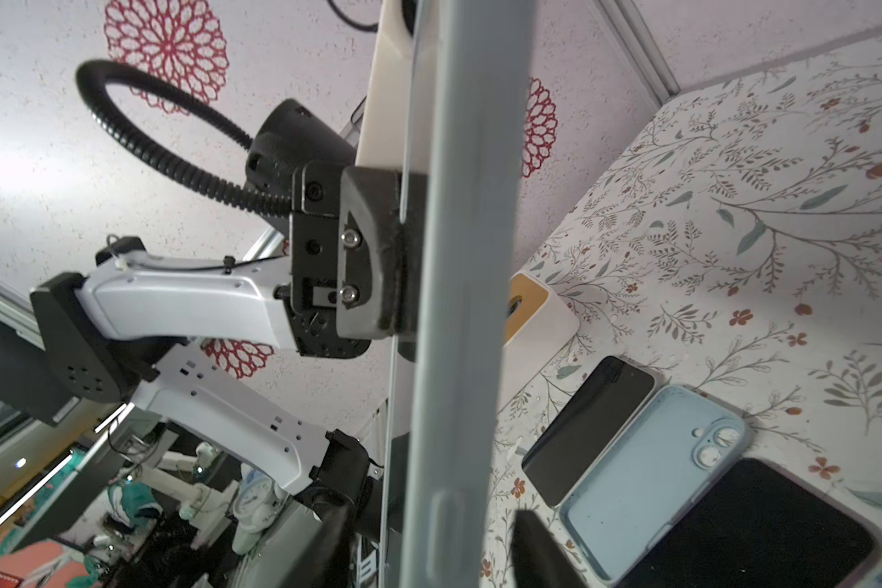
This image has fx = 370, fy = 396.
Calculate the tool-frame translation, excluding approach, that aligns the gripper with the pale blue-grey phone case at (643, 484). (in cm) Right 16.6 centimeters, down 15.0 centimeters.
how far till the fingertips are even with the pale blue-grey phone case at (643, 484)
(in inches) Roughly 5.8 inches.
